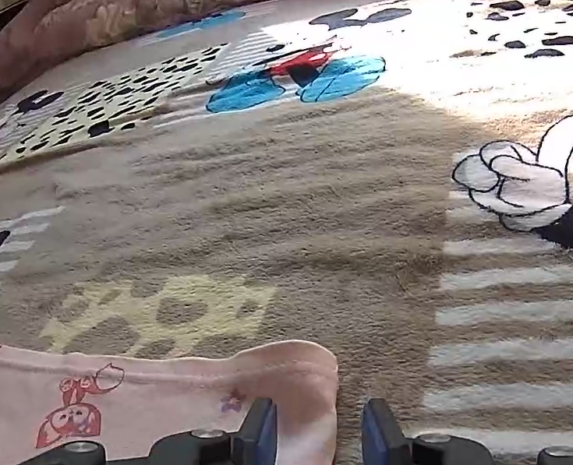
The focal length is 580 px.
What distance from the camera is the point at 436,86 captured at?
43.4 cm

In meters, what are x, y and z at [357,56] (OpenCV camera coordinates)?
(0.069, -0.175, 0.556)

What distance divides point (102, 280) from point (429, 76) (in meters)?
0.299

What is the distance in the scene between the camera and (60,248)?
1.259 feet

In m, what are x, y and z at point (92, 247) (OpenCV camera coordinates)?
(-0.128, 0.008, 0.370)

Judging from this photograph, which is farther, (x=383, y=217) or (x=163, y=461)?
(x=383, y=217)

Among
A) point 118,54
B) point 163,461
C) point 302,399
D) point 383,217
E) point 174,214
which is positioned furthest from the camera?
point 118,54

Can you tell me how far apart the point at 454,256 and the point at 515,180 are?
7.1cm

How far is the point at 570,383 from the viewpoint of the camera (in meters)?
0.178

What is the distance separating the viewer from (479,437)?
17.1cm

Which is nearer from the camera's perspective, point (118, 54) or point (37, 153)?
point (37, 153)

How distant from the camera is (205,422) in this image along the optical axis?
21.5 cm

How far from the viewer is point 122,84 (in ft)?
2.682

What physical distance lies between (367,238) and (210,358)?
0.323 ft

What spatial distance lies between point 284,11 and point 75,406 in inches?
30.95

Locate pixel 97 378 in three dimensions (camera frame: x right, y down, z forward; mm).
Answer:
(-88, 66, 254)

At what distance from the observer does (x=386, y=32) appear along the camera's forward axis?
2.012 ft

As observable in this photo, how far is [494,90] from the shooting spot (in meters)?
0.396

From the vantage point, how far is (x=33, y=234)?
16.61 inches

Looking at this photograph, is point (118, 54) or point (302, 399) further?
point (118, 54)

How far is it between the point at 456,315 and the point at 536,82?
250 millimetres

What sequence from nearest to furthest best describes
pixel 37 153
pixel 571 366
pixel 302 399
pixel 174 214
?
pixel 571 366 → pixel 302 399 → pixel 174 214 → pixel 37 153

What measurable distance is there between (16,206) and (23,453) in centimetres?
32.5
